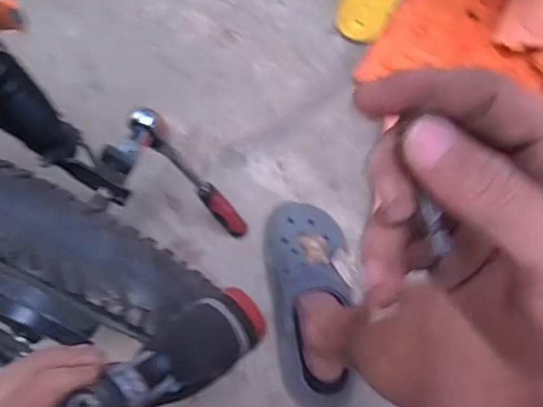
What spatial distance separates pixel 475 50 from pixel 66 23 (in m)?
0.647

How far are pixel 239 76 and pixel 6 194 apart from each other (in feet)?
1.827

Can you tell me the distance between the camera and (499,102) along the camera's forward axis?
0.187 metres

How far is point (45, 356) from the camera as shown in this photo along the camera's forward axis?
21.8 cm

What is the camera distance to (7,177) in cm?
36.3

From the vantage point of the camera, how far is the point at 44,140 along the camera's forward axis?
488 mm

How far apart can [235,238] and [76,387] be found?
55.3 centimetres

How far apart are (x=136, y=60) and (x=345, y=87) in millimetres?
327

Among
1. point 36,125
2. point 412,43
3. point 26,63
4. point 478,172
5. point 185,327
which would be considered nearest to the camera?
point 478,172

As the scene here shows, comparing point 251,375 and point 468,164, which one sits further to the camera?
point 251,375

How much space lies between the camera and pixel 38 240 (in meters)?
0.360

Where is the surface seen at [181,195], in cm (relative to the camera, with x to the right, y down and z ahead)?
(-13.1, -1.1, 77.9)

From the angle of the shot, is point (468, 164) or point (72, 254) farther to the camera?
point (72, 254)

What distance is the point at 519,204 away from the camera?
16.7 cm

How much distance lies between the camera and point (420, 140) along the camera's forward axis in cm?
17.8

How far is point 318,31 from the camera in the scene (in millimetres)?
917

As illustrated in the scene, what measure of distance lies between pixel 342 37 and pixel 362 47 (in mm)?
37

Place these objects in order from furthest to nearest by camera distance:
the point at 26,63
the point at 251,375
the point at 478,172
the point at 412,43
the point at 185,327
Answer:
the point at 412,43 → the point at 26,63 → the point at 251,375 → the point at 185,327 → the point at 478,172

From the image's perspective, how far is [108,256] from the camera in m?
0.366

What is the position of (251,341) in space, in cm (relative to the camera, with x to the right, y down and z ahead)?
(-1.5, 9.5, 37.1)

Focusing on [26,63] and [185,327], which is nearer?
[185,327]

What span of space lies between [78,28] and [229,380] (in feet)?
1.947

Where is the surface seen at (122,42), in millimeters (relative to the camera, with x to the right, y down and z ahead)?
(-240, -256, 865)
